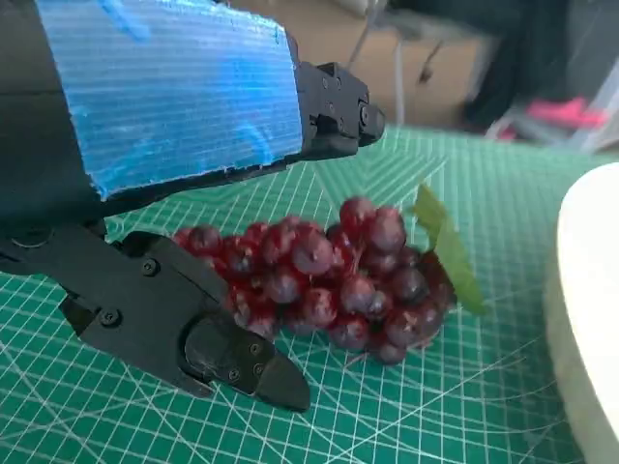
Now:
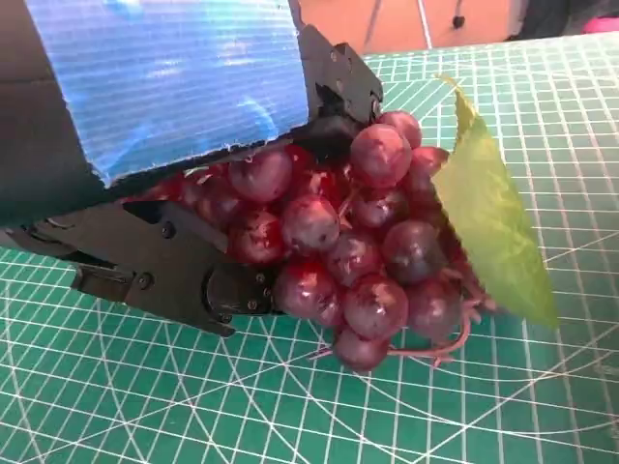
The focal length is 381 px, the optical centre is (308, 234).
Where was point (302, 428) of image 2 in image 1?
[341, 387]
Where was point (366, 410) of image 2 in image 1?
[382, 379]
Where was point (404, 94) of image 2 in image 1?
[405, 163]
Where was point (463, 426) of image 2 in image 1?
[442, 392]
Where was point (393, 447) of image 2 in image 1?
[400, 401]
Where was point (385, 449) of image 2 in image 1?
[395, 402]
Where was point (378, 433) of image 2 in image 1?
[391, 393]
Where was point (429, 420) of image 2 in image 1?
[422, 387]
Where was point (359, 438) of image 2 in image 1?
[378, 395]
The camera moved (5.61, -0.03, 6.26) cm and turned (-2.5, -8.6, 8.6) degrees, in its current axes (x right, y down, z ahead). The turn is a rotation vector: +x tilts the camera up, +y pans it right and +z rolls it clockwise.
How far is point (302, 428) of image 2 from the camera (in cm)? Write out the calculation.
Match in image 1: (341, 387)
Lens distortion: small
Without the rotation = (341, 387) rotated by (2.5, 8.6, -8.6) degrees = (420, 361)
Disparity in x = 420 - 302 = 118 px
Pixels from centre = 420 - 308 = 112 px
Depth = (focal length * move right - pixels from centre * move ahead) / disparity = (381 * 5.61 - 112 * 6.26) / 118 = (2137.41 - 701.12) / 118 = 1436.29 / 118 = 12.2 cm
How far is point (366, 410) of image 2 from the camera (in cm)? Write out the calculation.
Match in image 1: (382, 379)
Lens distortion: small
Without the rotation = (382, 379) rotated by (2.5, 8.6, -8.6) degrees = (462, 349)
Disparity in x = 462 - 366 = 96 px
Pixels from centre = 462 - 308 = 154 px
Depth = (focal length * move right - pixels from centre * move ahead) / disparity = (381 * 5.61 - 154 * 6.26) / 96 = (2137.41 - 964.04) / 96 = 1173.37 / 96 = 12.2 cm
